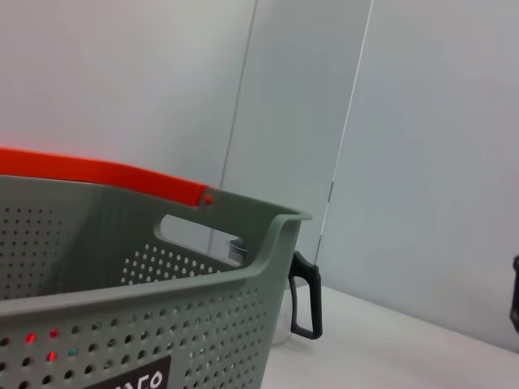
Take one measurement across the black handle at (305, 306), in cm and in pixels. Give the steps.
True size ~ 10.0 cm
Endpoints: (304, 258), (306, 337)
Size in the image = sqrt((306 - 304)**2 + (337 - 258)**2) = 79 px
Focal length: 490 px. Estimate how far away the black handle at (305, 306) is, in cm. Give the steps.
Distance = focal length * true size / size in the image = 490 * 10.0 / 79 = 62.0 cm
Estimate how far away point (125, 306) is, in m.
0.233
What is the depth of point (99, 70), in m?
0.491
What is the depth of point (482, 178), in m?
0.858
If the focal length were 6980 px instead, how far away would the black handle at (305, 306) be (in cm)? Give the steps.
Distance = focal length * true size / size in the image = 6980 * 10.0 / 79 = 883.5 cm
